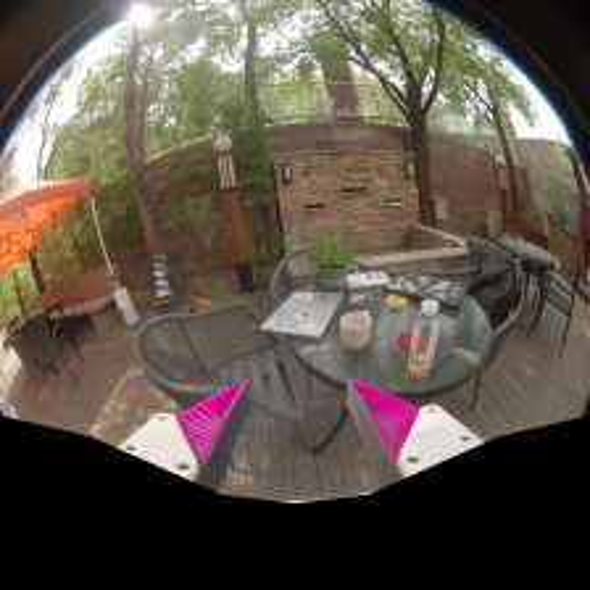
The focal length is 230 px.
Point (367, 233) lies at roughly 343.2 cm from the camera.
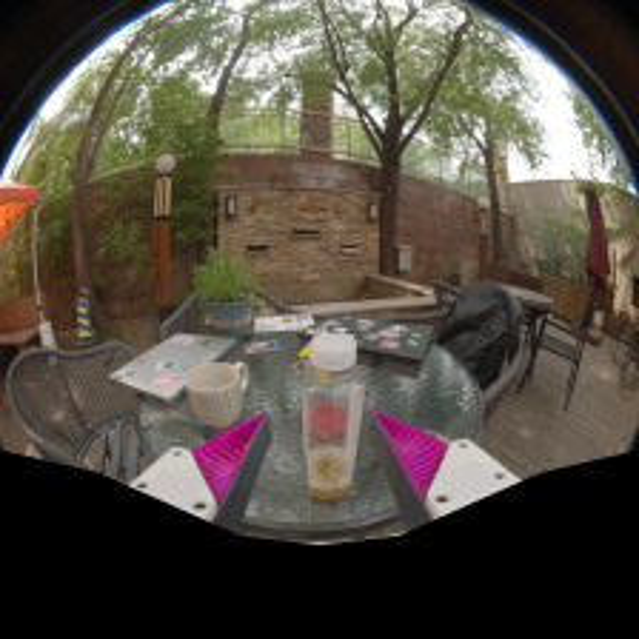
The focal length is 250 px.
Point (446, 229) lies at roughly 385.7 cm from the camera.
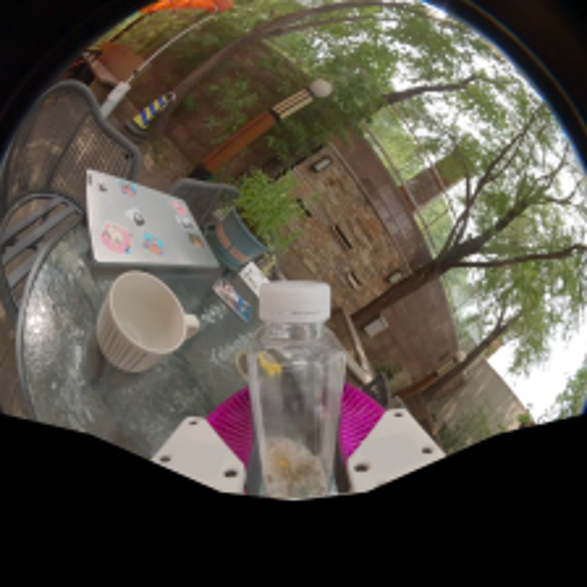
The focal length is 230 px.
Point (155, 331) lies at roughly 21.5 cm from the camera.
